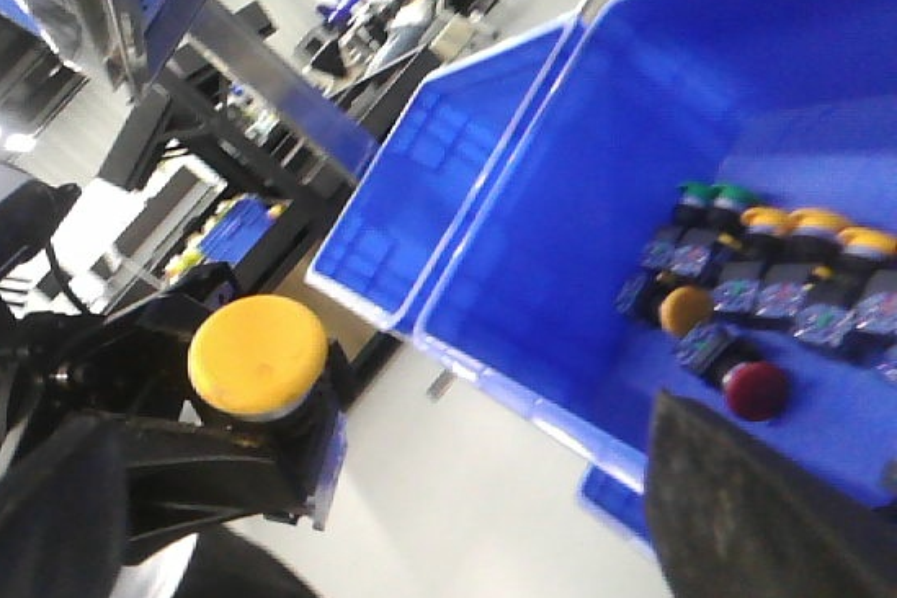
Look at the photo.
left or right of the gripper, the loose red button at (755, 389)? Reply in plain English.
To bring the tool in line with the loose red button at (755, 389), nudge it right.
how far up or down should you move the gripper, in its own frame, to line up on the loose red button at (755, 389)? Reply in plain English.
The up/down move of the end effector in its own frame that lines it up with the loose red button at (755, 389) is 17.9 cm down.
